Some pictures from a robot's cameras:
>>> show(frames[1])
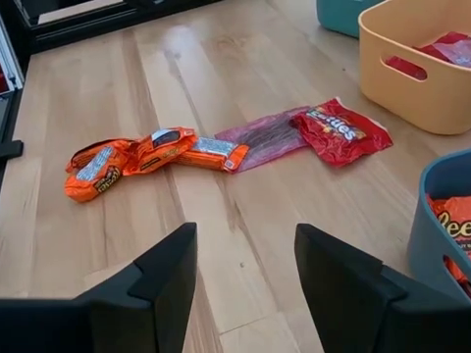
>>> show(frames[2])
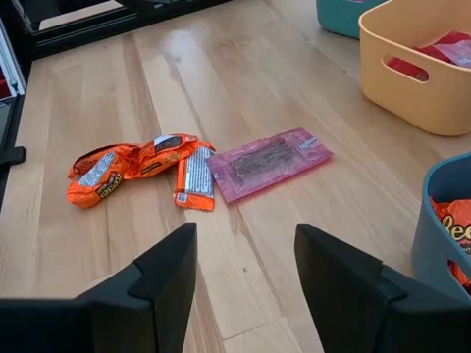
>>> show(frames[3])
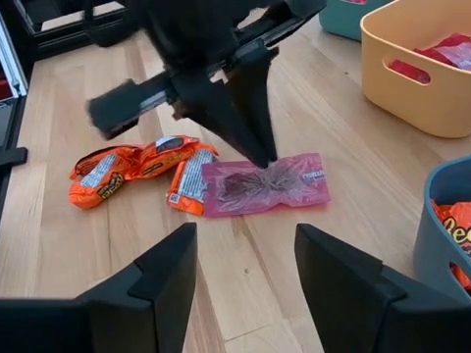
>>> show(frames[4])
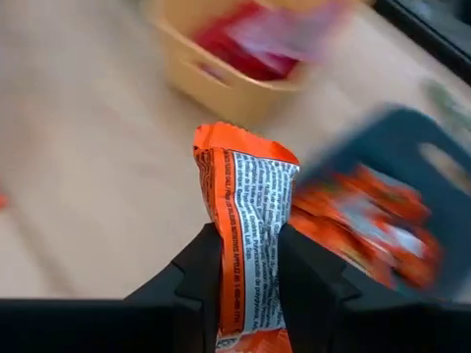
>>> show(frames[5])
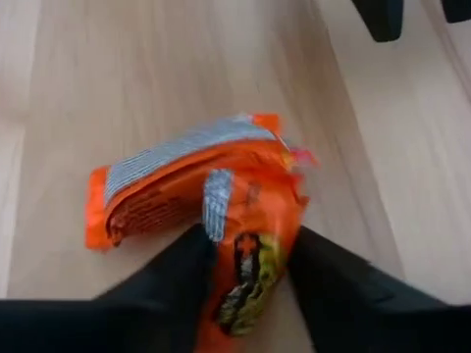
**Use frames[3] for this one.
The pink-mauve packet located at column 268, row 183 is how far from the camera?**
The pink-mauve packet located at column 268, row 183 sits about 29.6 centimetres away.

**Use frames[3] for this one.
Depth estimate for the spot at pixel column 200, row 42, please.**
About 19.7 centimetres.

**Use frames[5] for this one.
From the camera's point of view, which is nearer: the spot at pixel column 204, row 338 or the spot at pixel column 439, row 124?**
the spot at pixel column 204, row 338

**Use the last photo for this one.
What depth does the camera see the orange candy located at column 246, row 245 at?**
The orange candy located at column 246, row 245 sits about 8.0 centimetres away.

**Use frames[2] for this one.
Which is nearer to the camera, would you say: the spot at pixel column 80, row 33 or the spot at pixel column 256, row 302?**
The spot at pixel column 256, row 302 is nearer.

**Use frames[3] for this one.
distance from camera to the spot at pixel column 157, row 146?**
Close to 31.8 centimetres.

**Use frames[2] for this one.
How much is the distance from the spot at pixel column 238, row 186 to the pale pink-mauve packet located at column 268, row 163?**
That's roughly 4.0 centimetres.

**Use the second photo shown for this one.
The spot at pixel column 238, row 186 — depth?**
The spot at pixel column 238, row 186 sits about 30.0 centimetres away.

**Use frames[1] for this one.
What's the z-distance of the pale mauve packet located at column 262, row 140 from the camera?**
Its depth is about 32.9 centimetres.

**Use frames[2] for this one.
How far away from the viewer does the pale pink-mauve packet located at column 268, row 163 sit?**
Roughly 31.4 centimetres from the viewpoint.

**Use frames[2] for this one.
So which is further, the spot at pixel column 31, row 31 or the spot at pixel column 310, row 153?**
The spot at pixel column 31, row 31 is deeper.

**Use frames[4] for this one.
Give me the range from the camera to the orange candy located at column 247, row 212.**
Roughly 9.8 centimetres from the viewpoint.

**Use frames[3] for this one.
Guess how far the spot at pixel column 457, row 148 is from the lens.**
Depth: 30.1 centimetres.

